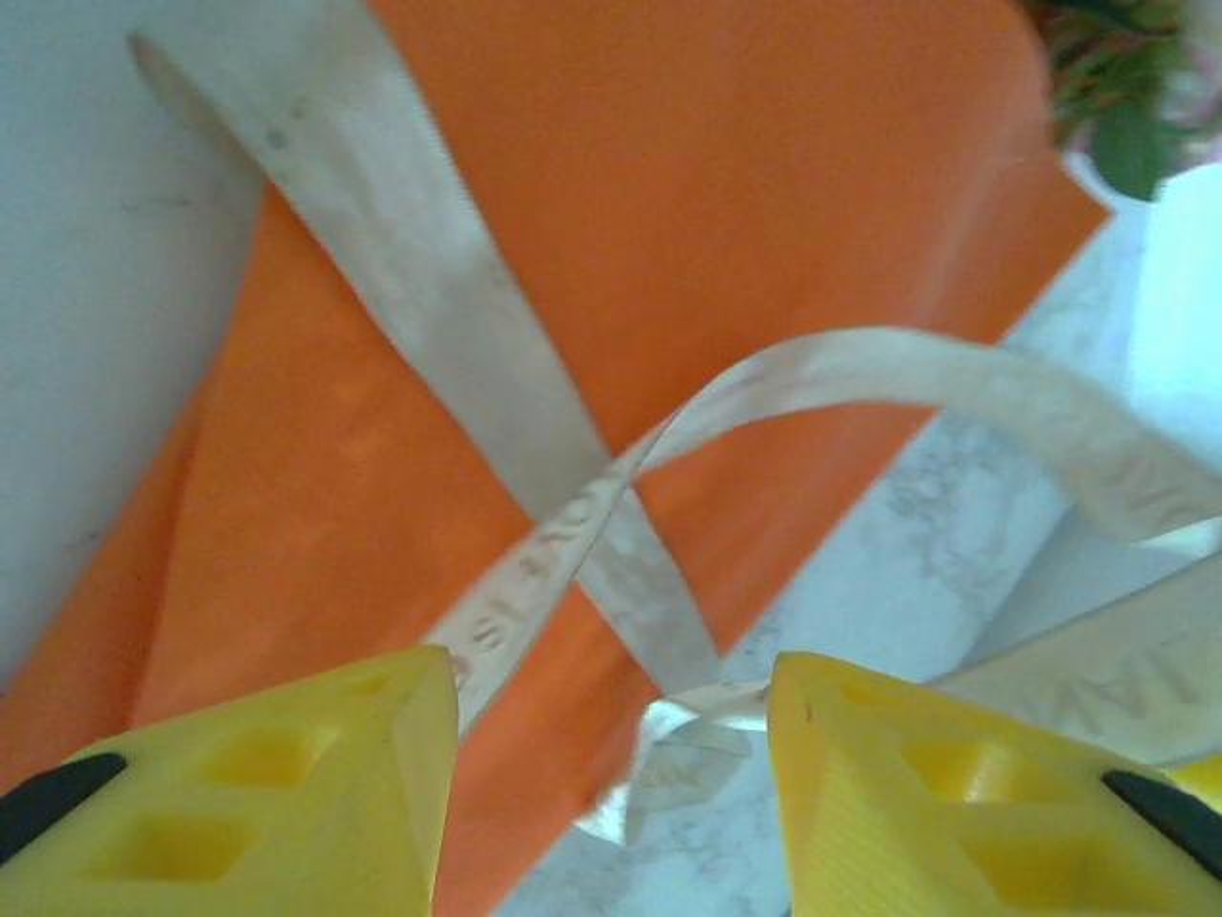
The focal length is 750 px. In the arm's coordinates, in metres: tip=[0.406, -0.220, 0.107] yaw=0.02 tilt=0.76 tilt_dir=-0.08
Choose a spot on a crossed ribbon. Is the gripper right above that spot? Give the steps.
Crossed ribbon: at (573, 507)
Where the gripper would land: (353, 455)
Error right in the image ≈ 0.048 m
Error up in the image ≈ -0.034 m
Image right, in the arm's axes = (cos(yaw), sin(yaw)) = (cos(0.02), sin(0.02)) = (1.000, 0.020)
Image up, in the arm's axes = (-sin(yaw), cos(yaw)) = (-0.020, 1.000)
Move = error right × image right + error up × image up = 0.048 × (1.000, 0.020) + (-0.034) × (-0.020, 1.000) = (0.049, -0.033) m
Goal = tip + move = (0.406, -0.220) + (0.049, -0.033) = (0.455, -0.253) m
Length of the move = √(0.049² + (-0.033)²) = 0.059 m
Lined up (within 0.02 m)? 0.059 ≥ 0.02, so no
